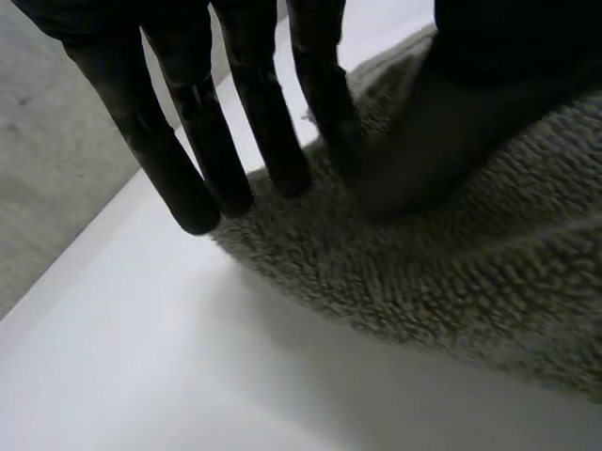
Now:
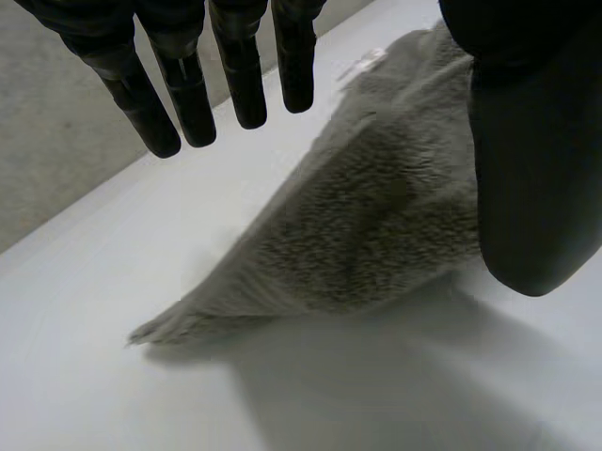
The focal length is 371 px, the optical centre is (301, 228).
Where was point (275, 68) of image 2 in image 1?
[130, 181]
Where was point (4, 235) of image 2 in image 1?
out of view
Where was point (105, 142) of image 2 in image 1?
out of view
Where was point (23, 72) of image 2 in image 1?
out of view
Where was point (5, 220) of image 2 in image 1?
out of view
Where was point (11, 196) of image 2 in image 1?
out of view
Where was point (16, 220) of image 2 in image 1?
out of view
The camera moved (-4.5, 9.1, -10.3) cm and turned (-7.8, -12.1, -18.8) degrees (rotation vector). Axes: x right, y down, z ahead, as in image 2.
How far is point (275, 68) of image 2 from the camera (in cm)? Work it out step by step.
Same point in image 1: (130, 181)
Lens distortion: small
Corrected for the turn = (130, 181) rotated by (7.8, 12.1, 18.8) degrees = (243, 95)
Parallax in x = 243 − 275 = -32 px
Pixels from centre = 243 − 301 = -58 px
Depth = (focal length × move right − pixels from centre × move ahead) ÷ parallax = (371 × (-4.5) − (-58) × (-10.3)) ÷ (-32) = (-1669.5 − 597.4) ÷ (-32) = -2266.9 ÷ (-32) = 70.8 cm
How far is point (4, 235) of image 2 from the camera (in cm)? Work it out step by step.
Same point in image 1: out of view, so can't triangulate
Depth ≈ 57.1 cm
